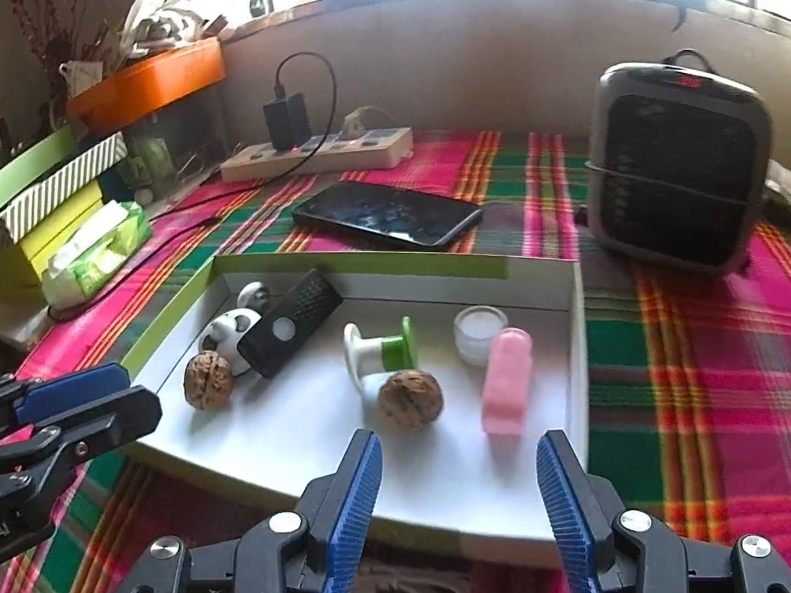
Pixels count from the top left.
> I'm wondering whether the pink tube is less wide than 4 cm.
yes
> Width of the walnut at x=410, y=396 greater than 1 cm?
yes
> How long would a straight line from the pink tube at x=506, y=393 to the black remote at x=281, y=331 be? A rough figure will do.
Just about 12 cm.
